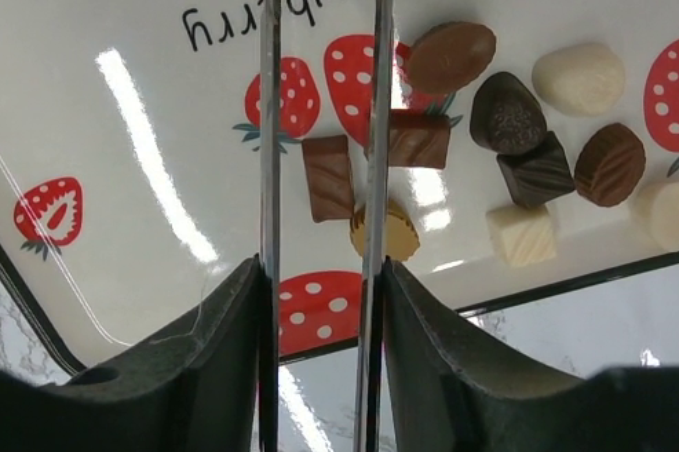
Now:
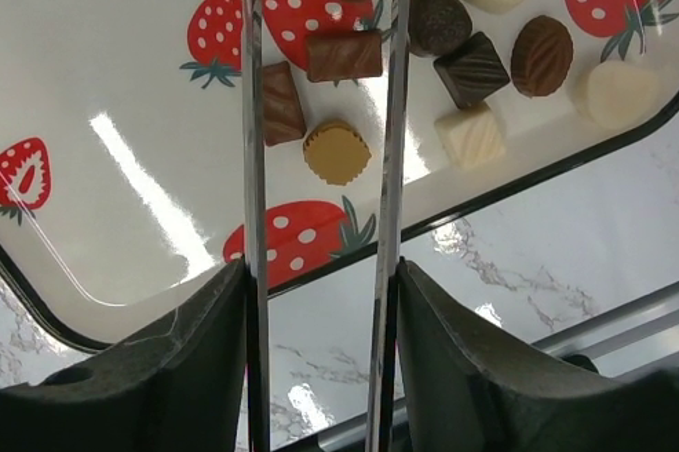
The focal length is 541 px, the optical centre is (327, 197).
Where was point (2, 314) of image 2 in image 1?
[14, 338]
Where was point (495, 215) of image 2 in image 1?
[529, 305]
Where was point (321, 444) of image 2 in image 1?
out of view
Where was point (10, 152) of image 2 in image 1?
[43, 188]
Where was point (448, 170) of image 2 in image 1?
[492, 261]
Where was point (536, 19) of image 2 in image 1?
[611, 128]
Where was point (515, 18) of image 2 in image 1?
[590, 122]
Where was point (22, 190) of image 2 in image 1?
[51, 226]
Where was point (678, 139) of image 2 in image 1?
out of view
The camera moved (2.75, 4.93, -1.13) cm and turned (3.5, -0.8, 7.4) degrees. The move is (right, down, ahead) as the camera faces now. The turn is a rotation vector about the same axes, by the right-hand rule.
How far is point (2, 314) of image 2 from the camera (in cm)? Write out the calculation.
In image 1: (14, 338)
Lens distortion: small
Without the rotation = (14, 338) rotated by (-3.5, 0.8, -7.4) degrees = (41, 412)
Disparity in y = 412 - 314 = 98 px
Pixels from centre = 412 - 197 = 215 px
Depth = (focal length * move down - pixels from centre * move ahead) / disparity = (541 * 4.93 - 215 * (-1.13)) / 98 = (2667.13 - (-242.95)) / 98 = 2910.08 / 98 = 29.7 cm
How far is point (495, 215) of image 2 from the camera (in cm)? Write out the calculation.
In image 1: (529, 305)
Lens distortion: small
Without the rotation = (529, 305) rotated by (-3.5, 0.8, -7.4) degrees = (555, 312)
Disparity in y = 312 - 215 = 97 px
Pixels from centre = 312 - 197 = 115 px
Depth = (focal length * move down - pixels from centre * move ahead) / disparity = (541 * 4.93 - 115 * (-1.13)) / 97 = (2667.13 - (-129.95)) / 97 = 2797.08 / 97 = 28.8 cm
